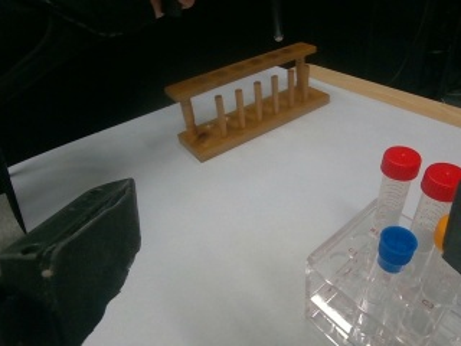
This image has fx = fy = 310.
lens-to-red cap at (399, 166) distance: 0.176 meters
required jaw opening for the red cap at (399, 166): 0.018 meters
